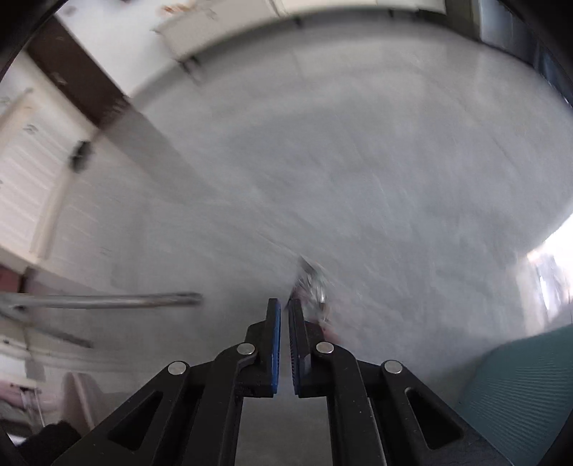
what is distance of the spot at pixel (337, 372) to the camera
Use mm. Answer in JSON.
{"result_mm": 64}
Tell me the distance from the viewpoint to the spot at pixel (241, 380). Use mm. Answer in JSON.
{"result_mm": 65}
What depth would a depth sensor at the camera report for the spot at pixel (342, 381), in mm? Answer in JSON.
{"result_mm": 60}
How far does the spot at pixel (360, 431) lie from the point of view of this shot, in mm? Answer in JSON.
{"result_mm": 40}
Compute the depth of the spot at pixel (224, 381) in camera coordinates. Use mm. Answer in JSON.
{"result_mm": 60}
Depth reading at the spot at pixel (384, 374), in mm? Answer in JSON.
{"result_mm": 63}
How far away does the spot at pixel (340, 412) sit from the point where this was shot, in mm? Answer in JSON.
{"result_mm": 47}
